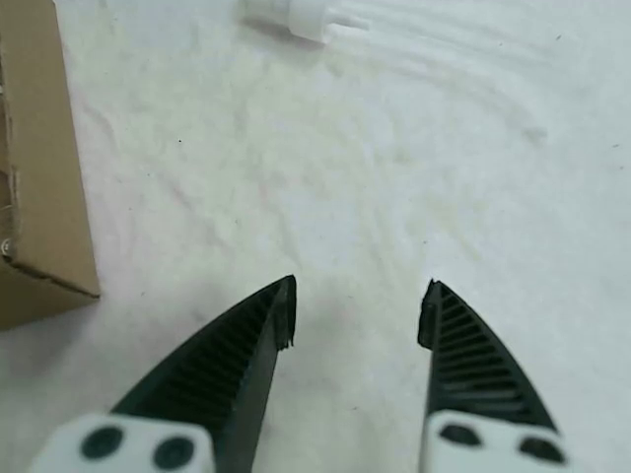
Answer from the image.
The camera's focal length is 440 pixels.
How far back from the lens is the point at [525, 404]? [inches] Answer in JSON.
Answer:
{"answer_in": 3}
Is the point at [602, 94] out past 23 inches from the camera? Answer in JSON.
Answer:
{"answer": false}
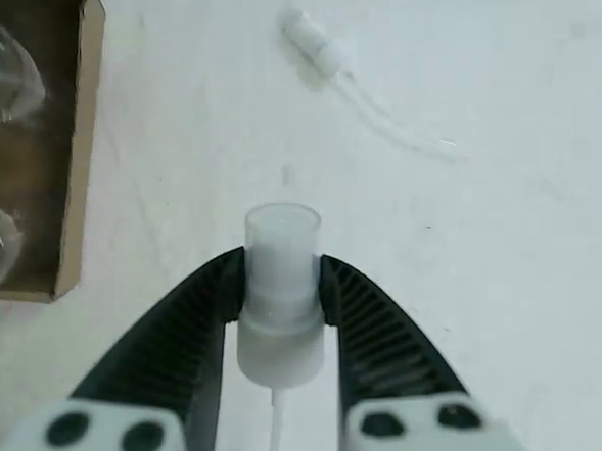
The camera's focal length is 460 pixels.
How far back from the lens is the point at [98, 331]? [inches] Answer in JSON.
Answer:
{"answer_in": 11}
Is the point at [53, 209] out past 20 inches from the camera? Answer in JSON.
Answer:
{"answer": false}
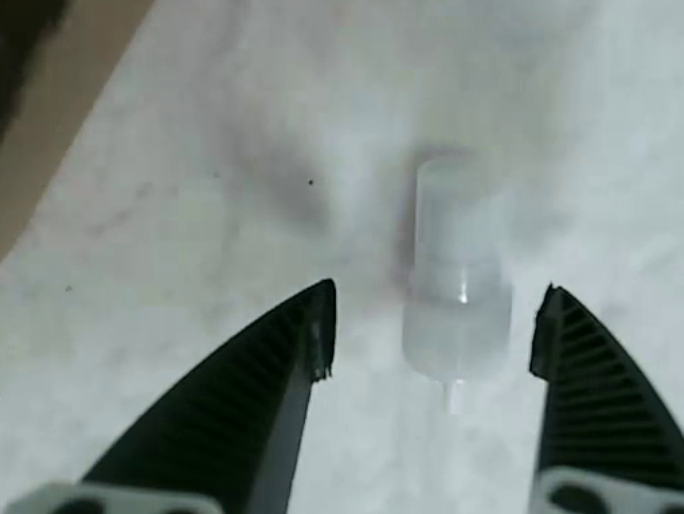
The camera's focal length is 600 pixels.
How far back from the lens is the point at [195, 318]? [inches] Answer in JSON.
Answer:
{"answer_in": 6}
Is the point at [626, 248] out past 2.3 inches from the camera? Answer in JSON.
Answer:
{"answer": true}
